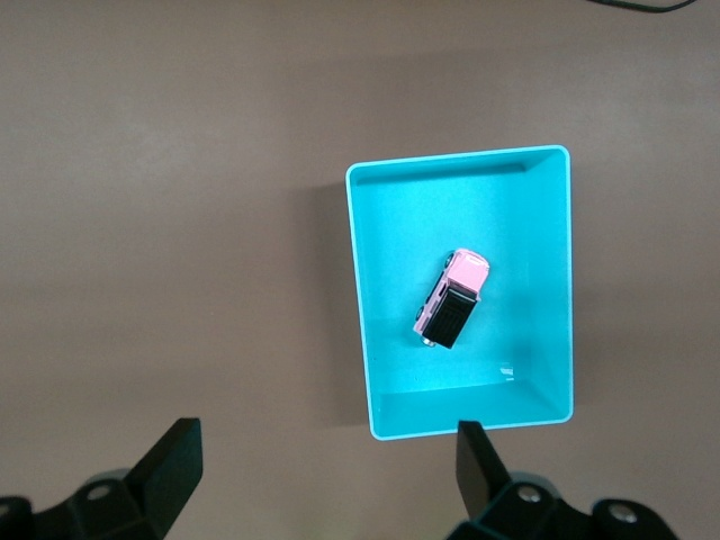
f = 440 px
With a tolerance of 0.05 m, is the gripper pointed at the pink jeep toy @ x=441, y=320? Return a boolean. false
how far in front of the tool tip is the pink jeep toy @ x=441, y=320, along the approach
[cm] 37.7 cm or so.
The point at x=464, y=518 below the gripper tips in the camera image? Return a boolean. True.
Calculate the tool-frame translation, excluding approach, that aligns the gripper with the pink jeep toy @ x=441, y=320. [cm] Go 11.3 cm to the right and 4.4 cm down.
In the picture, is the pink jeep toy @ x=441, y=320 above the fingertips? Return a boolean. True.
